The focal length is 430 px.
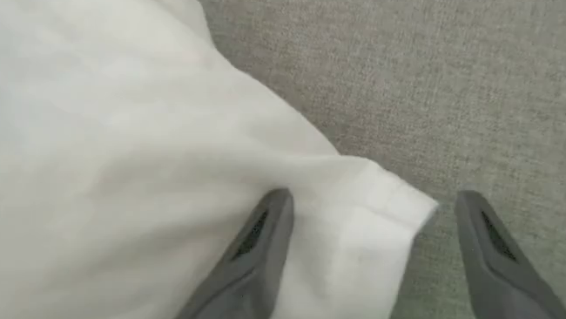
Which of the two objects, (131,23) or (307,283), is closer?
(307,283)

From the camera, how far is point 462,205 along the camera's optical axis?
97mm

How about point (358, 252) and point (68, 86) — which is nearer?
point (358, 252)

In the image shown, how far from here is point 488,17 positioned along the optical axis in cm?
13.0

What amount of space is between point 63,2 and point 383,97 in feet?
0.313

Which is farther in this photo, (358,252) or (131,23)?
(131,23)

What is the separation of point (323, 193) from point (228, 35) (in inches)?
2.65

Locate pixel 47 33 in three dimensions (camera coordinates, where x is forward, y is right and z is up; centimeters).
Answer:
(13.7, -6.7, 3.6)

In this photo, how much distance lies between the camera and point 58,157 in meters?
0.121

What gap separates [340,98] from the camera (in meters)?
0.133

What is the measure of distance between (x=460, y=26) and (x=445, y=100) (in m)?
0.027

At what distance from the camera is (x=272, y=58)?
142mm

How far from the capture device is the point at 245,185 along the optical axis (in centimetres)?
11.7

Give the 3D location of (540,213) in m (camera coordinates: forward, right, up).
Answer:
(0.110, 0.072, -0.016)

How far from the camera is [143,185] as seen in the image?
118 millimetres

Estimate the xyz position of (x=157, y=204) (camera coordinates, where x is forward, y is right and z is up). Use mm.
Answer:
(118, -31, -11)

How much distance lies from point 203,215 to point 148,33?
0.054m

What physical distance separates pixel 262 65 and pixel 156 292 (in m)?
0.073

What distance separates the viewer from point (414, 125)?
12.5 cm

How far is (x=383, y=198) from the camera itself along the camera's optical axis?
0.359 feet

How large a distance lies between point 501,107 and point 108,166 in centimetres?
11.0
